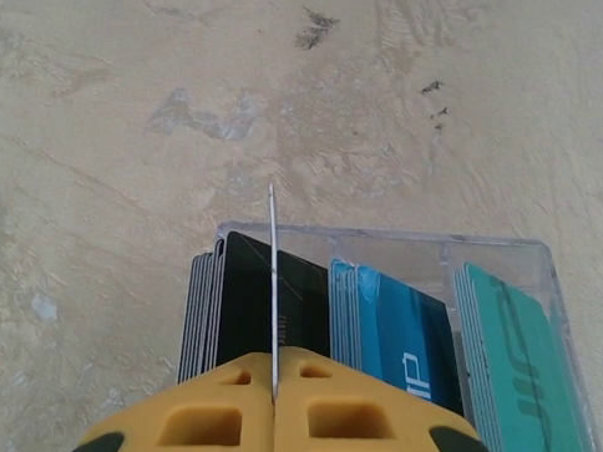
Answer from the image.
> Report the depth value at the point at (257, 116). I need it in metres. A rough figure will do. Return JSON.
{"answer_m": 0.24}
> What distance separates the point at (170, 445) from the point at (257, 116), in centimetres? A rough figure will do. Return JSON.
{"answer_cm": 20}
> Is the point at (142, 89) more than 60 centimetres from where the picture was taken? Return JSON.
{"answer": false}
